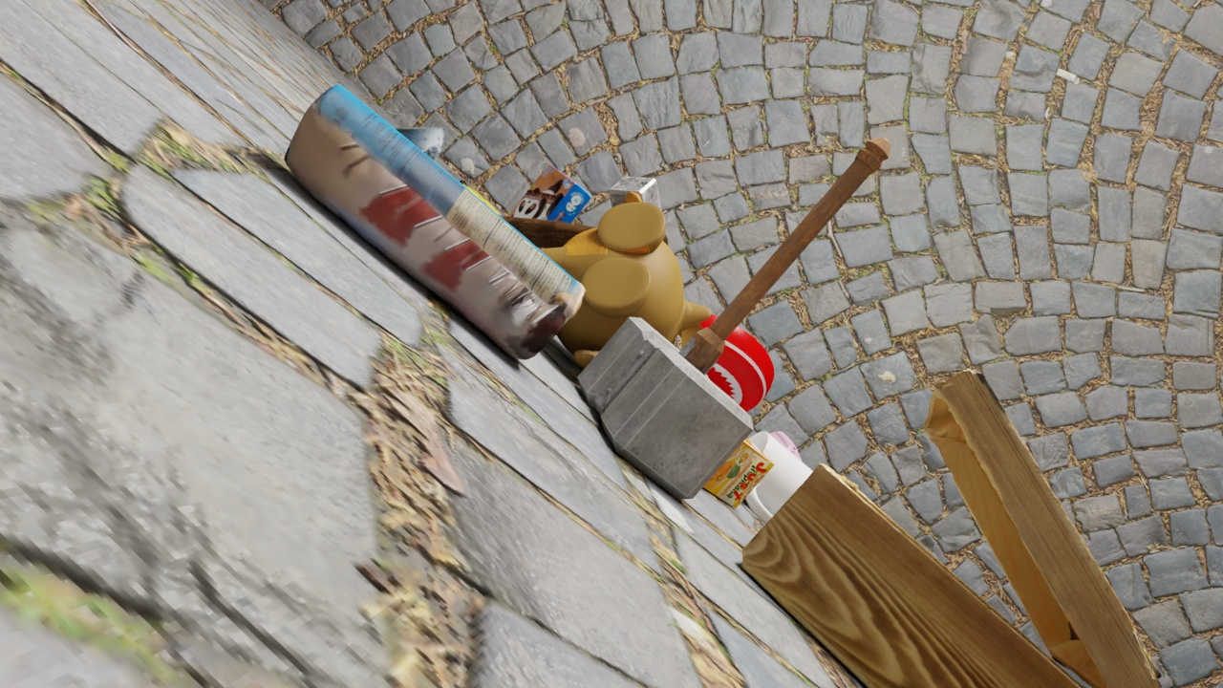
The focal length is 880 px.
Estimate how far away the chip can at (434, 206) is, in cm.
63.7
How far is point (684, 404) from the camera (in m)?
0.665
